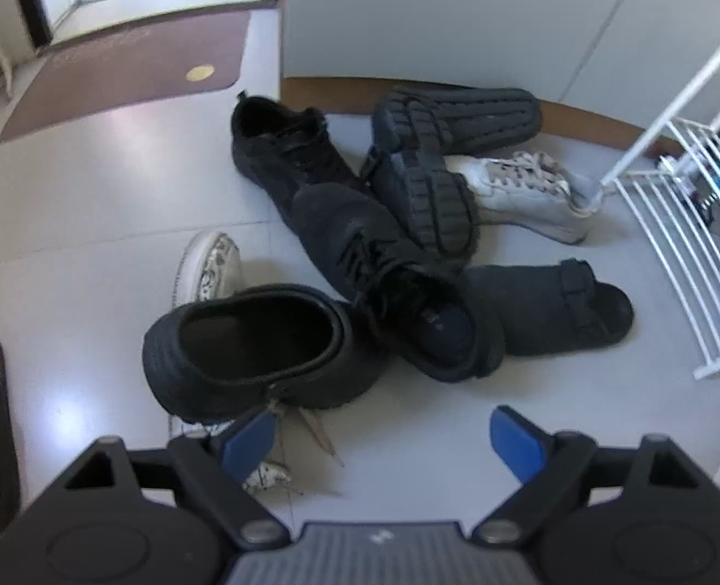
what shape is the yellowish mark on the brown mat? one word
Oval
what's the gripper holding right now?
Nothing, the jaws are open and empty.
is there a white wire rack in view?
Yes, there's a white wire rack at the right edge.
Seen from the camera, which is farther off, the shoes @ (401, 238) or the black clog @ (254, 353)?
the shoes
